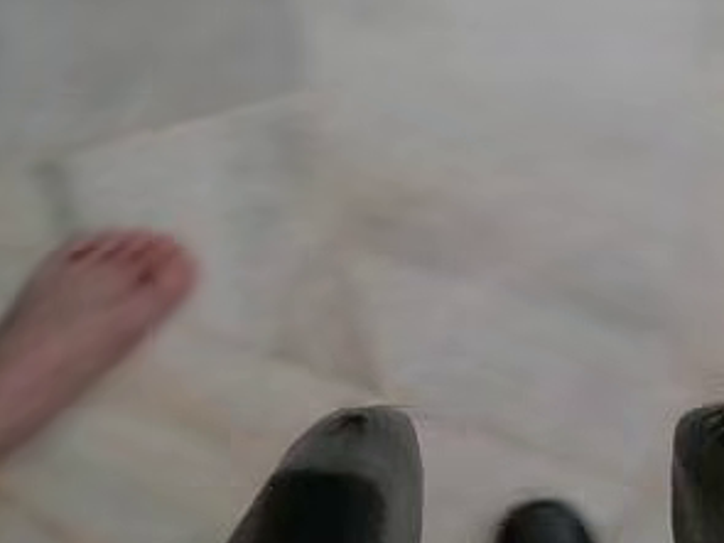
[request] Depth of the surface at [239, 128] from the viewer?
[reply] That's 77.8 centimeters.
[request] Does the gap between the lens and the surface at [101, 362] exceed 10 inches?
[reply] Yes
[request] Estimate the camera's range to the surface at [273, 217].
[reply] About 73.8 centimeters from the camera.
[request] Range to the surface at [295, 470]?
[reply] The surface at [295, 470] sits about 7.7 centimeters away.
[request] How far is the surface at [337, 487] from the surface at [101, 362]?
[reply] About 69.1 centimeters, straight-line.
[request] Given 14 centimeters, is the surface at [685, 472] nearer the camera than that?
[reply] Yes
